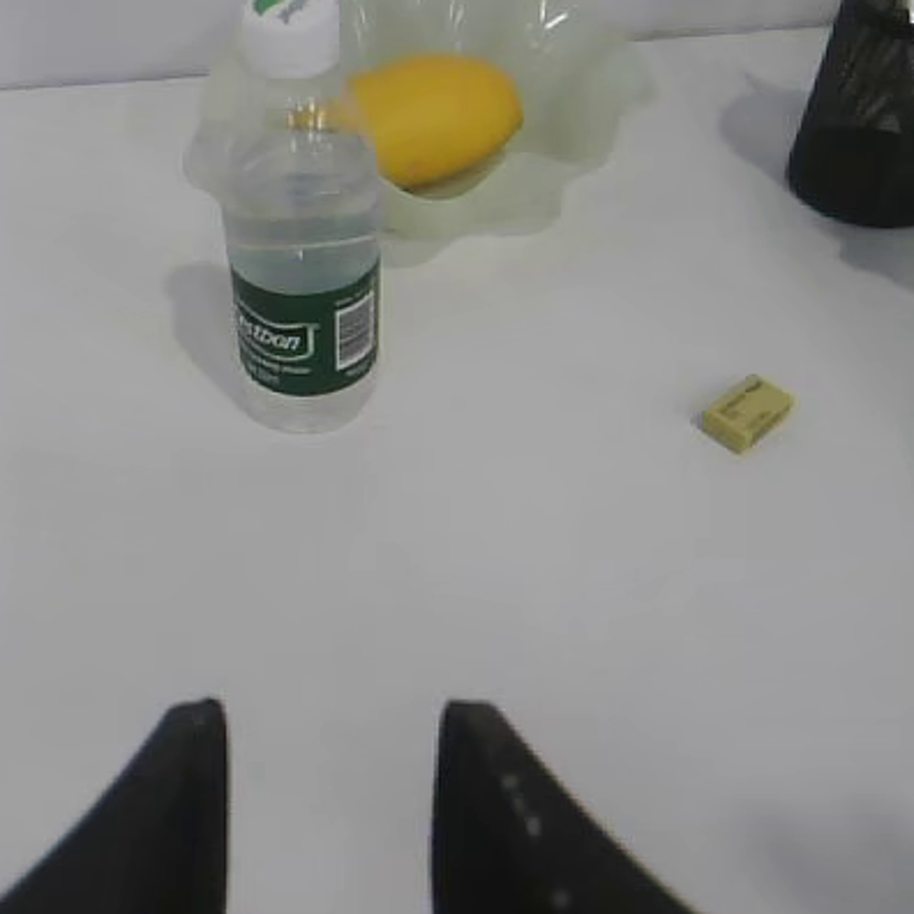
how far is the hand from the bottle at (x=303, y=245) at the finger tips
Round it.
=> 30 centimeters
